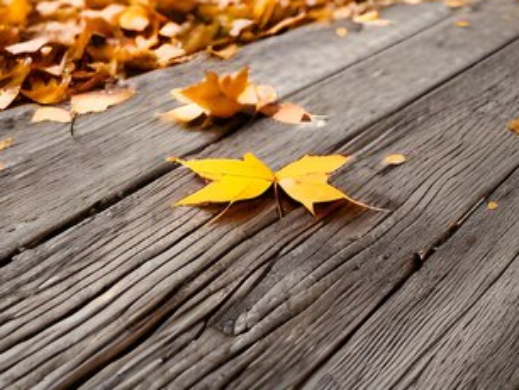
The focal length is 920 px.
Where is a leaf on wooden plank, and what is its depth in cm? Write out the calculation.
Pixel: (263, 177)
Opposite edges: (168, 160), (365, 206)
Apparent size = sqrt((365 - 168)**2 + (206 - 160)**2) = 202 px
Real size ~ 16.9 cm
Depth = focal length * real size / apparent size = 920 * 16.9 / 202 = 77.0 cm
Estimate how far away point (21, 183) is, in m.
0.781
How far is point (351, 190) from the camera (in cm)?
79.7
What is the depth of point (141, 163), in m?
0.820
